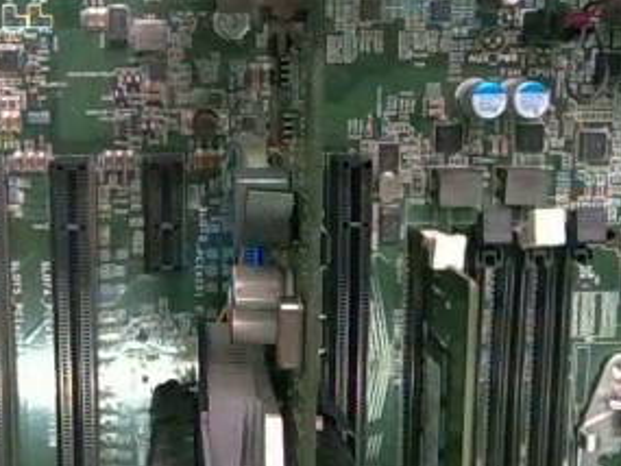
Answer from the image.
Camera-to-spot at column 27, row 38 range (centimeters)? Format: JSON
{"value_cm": 17.9}
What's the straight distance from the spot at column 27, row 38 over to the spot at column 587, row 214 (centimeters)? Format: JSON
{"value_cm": 12.6}
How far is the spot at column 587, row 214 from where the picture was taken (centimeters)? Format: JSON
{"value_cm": 19.0}
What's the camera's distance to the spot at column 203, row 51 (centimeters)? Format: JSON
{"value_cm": 18.7}
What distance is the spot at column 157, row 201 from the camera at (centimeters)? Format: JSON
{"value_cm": 18.8}
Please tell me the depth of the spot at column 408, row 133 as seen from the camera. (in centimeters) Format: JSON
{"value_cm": 19.8}
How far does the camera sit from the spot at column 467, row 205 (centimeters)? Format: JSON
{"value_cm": 19.9}
